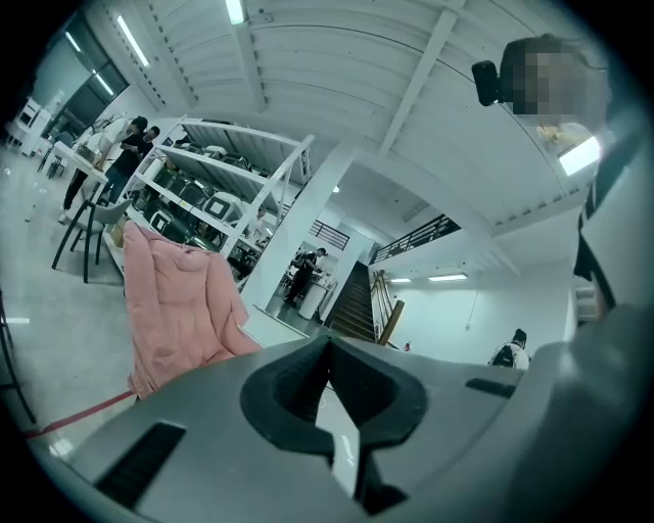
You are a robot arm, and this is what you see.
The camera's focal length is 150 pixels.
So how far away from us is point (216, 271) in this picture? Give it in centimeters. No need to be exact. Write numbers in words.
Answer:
seventy-two centimetres
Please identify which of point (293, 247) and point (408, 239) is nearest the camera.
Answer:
point (293, 247)
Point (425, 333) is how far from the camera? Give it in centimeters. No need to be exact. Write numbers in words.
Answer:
three hundred sixty-five centimetres
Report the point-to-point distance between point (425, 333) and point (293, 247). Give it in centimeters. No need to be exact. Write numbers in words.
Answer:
four hundred thirty-three centimetres
